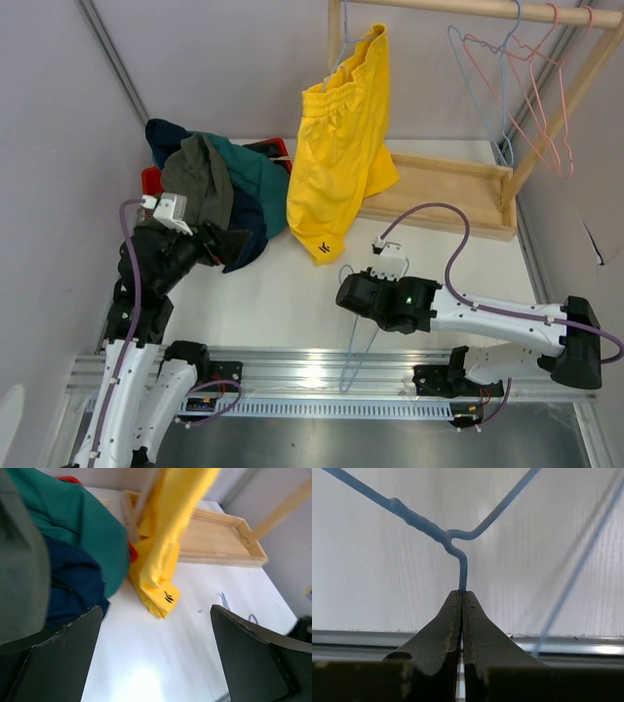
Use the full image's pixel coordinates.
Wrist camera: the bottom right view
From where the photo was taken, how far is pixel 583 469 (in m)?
0.26

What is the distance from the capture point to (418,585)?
11.58 inches

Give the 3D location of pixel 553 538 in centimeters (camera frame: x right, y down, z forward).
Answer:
(7.5, -4.1, 26.7)

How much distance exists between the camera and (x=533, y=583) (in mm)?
275

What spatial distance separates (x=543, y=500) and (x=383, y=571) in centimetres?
16.5

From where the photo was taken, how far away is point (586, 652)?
0.900ft

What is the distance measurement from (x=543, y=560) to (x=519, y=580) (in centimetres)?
2.8

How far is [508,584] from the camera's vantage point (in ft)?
0.92

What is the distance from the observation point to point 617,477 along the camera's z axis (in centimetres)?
25.3

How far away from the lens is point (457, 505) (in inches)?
10.97

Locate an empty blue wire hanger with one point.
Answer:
(415, 519)

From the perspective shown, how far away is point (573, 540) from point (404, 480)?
165mm

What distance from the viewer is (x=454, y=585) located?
0.948 ft

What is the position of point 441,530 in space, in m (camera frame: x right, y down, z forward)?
(-0.025, -0.050, 0.284)

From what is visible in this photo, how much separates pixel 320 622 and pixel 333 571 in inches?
2.34
